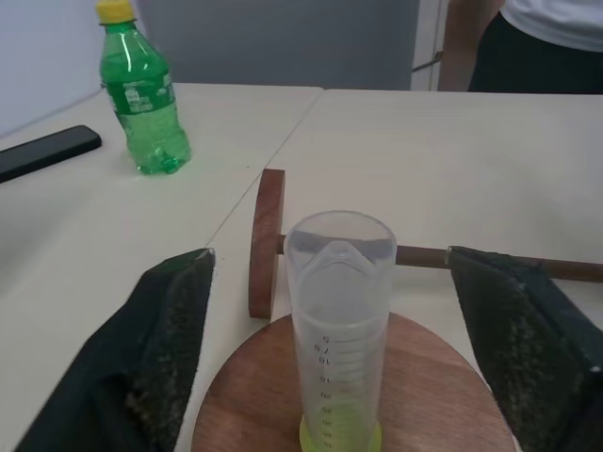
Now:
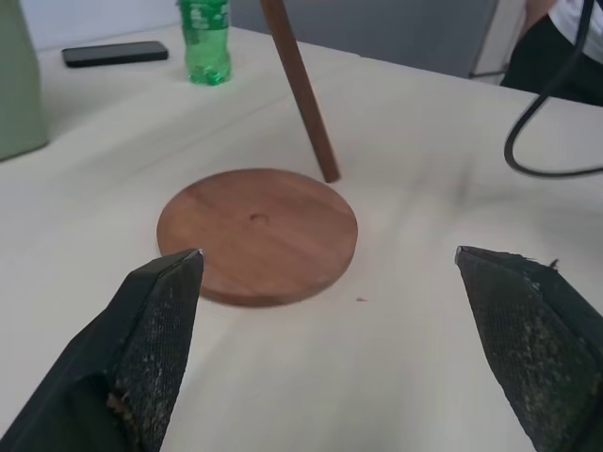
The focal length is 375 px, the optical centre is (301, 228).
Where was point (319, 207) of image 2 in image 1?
[410, 363]
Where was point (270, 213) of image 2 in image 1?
hidden
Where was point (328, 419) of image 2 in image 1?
out of view
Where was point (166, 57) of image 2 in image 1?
[100, 144]
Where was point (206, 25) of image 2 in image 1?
[149, 106]
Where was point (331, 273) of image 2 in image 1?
out of view
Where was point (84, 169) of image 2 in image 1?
[33, 377]
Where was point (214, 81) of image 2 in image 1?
[172, 167]
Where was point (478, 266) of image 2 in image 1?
on the gripper
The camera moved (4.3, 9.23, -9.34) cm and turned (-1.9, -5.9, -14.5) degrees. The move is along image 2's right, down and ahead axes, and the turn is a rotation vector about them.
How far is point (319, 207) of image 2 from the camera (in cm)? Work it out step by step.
Same point in image 1: (410, 363)
Lens distortion: small
Without the rotation = (410, 363) rotated by (1.9, 5.9, 14.5) degrees = (414, 381)
Disparity in y = 381 − 207 = 174 px
Pixels from centre = 381 − 228 = 153 px
Depth = (focal length × move down − pixels from centre × move ahead) ÷ disparity = (375 × 9.23 − 153 × (-9.34)) ÷ 174 = (3461.25 − (-1429.02)) ÷ 174 = 4890.27 ÷ 174 = 28.1 cm
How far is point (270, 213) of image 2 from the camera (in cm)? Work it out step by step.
Same point in image 1: hidden, so can't triangulate
Depth ≈ 27.0 cm
